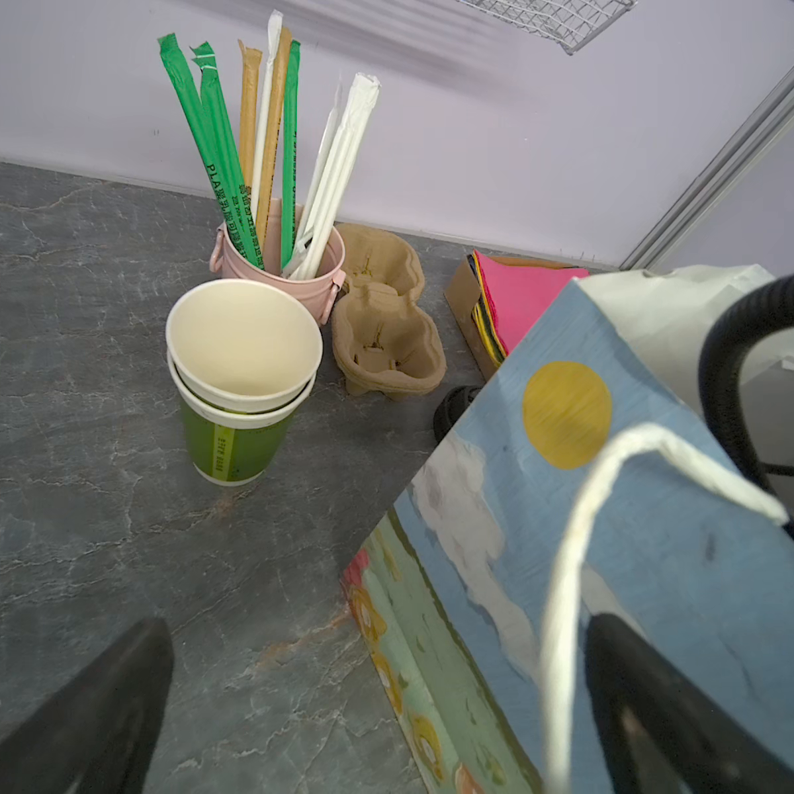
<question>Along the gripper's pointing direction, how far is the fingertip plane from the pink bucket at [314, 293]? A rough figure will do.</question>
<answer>27 cm</answer>
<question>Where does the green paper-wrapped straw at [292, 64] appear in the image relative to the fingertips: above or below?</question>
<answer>Above</answer>
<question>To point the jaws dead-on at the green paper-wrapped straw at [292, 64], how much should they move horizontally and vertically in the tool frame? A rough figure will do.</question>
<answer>Left: 5 cm; up: 14 cm</answer>
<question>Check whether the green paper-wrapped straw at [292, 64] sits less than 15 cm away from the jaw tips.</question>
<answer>No</answer>
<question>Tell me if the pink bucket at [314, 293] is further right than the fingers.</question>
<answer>No</answer>
